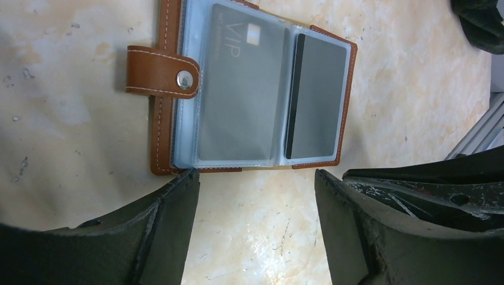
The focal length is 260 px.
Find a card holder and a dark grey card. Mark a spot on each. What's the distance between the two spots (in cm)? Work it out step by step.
Card holder: at (256, 114), depth: about 16.0 cm
Dark grey card: at (242, 72), depth: about 14.9 cm
Difference in the image plane: about 2.4 cm
Depth difference = 16.0 - 14.9 = 1.1 cm
Total distance = sqrt(difference in the image plane^2 + depth difference^2) = sqrt(2.4^2 + 1.1^2) = 2.6 cm
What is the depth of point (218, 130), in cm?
14.7
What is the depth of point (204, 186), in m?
0.160
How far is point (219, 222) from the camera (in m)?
0.171
